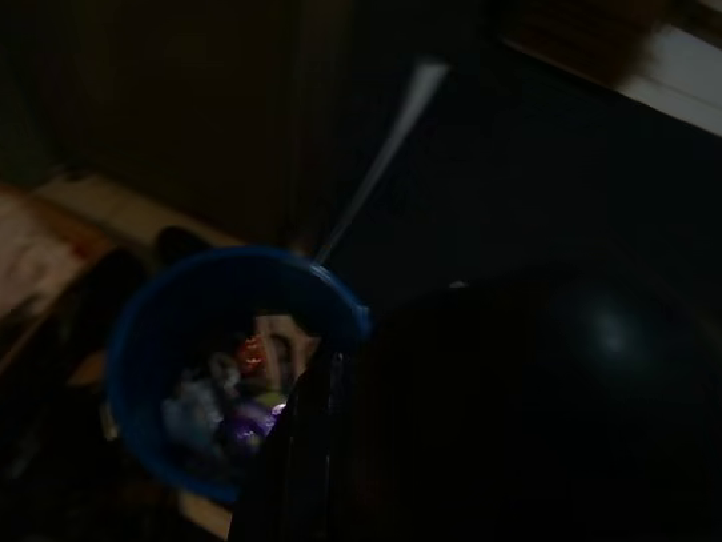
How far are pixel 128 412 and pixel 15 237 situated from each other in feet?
1.226

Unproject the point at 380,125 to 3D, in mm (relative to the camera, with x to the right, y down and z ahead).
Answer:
(32, -241, 913)

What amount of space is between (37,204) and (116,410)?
393 millimetres

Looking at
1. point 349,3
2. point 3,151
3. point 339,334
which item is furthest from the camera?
point 3,151

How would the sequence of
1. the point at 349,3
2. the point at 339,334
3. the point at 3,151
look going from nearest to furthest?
1. the point at 349,3
2. the point at 339,334
3. the point at 3,151

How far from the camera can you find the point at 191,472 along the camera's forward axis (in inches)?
23.84

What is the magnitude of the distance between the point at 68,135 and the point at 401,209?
589 mm

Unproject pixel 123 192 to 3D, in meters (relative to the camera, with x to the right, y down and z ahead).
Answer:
(-0.418, -0.138, 0.955)

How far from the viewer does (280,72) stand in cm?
60.3

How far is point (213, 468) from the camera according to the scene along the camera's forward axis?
0.601 meters

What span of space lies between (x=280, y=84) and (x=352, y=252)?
40.9 cm

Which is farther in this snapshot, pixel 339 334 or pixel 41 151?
pixel 41 151

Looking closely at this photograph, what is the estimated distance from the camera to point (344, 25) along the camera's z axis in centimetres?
52.8

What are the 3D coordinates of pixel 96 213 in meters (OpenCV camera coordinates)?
(-0.451, -0.097, 0.926)

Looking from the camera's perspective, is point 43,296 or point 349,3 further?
point 43,296

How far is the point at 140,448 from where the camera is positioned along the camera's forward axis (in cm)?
50.4

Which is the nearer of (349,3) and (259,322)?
(349,3)

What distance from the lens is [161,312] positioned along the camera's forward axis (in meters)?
0.598

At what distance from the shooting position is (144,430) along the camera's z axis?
0.556 meters

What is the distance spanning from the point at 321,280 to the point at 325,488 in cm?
55.0

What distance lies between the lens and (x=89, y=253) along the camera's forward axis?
75.8 cm

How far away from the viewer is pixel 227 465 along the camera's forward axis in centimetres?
59.8

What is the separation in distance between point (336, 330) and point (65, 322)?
0.327 meters
